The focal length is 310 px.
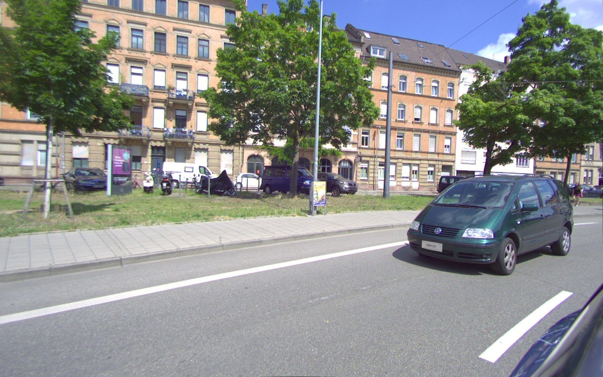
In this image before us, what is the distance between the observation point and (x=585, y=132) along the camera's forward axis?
1826cm

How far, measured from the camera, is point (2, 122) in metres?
26.2

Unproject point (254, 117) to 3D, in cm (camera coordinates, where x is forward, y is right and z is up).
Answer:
(1534, -210, 316)

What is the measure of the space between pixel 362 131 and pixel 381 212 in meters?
29.0

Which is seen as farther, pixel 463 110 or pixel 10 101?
pixel 463 110

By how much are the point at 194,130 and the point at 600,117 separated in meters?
29.8

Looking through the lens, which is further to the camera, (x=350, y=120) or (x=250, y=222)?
(x=350, y=120)

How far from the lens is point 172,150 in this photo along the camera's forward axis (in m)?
30.0

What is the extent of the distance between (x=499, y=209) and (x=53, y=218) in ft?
34.0

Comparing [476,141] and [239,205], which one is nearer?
[239,205]

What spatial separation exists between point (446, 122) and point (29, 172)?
43935 millimetres

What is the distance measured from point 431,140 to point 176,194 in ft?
106

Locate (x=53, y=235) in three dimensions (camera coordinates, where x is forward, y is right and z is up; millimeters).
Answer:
(6889, -5384, -1077)

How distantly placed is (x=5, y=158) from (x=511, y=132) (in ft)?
129

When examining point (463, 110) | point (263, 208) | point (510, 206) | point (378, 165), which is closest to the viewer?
point (510, 206)

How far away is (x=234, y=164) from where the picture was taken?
31.7 m

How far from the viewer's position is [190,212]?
10.8 meters

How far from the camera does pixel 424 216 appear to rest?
20.7ft

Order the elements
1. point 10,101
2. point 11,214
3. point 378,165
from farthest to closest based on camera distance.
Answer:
point 378,165 → point 10,101 → point 11,214

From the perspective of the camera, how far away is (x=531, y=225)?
18.8ft

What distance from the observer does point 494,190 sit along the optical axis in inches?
311

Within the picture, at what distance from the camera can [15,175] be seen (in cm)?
2646

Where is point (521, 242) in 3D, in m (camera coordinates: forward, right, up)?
(5.67, 4.08, -1.00)
